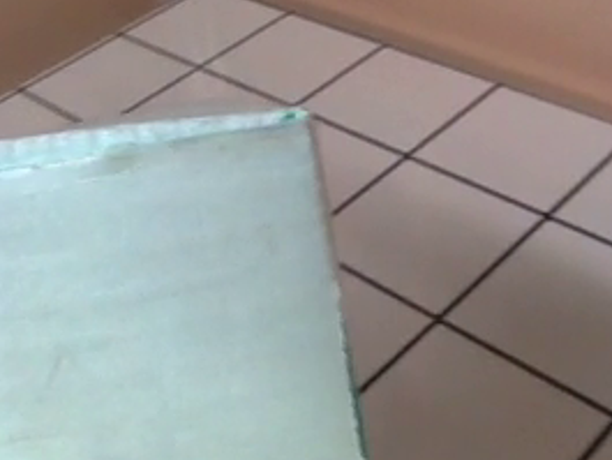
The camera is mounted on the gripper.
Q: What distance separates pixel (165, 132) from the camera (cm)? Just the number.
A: 8.3
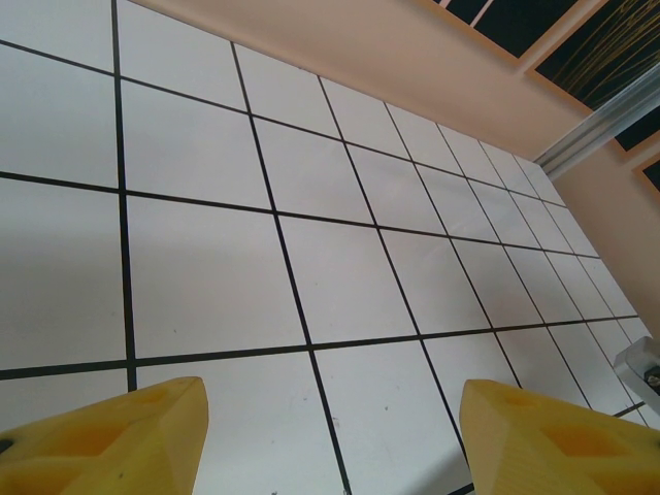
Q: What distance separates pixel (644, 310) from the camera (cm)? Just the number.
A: 64.0
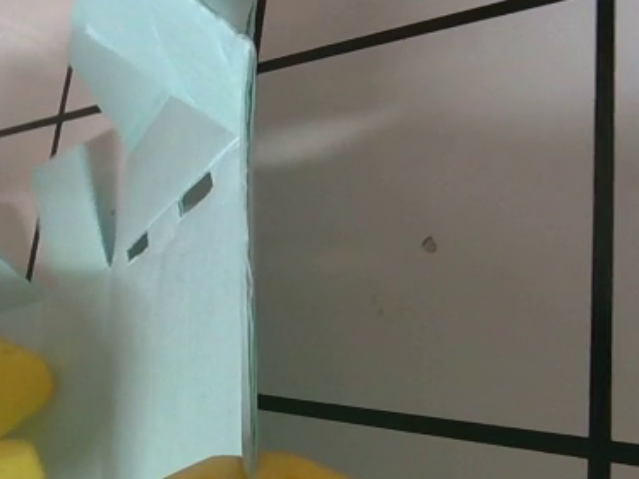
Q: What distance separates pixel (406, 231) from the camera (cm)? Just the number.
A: 16.9
